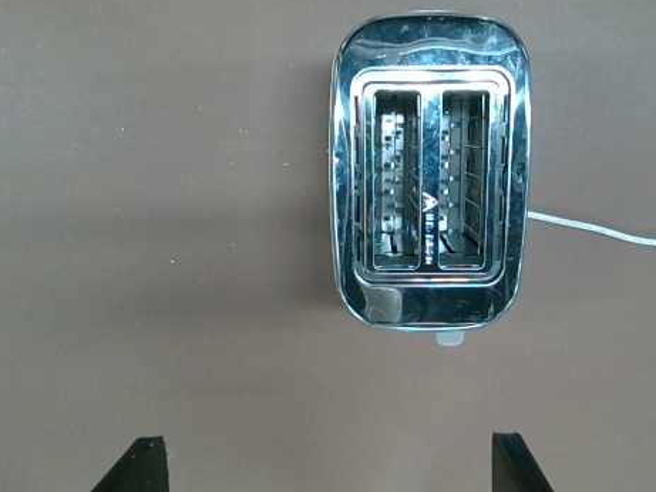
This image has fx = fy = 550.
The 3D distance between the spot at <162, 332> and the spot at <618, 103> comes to 571 millimetres.
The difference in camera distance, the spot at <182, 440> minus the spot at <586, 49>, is 130 millimetres.
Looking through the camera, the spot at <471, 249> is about 464 millimetres away.
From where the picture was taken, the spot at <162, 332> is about 660 millimetres away.
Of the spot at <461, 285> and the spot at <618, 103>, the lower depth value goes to the spot at <461, 285>.
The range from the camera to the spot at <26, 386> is 688 millimetres.
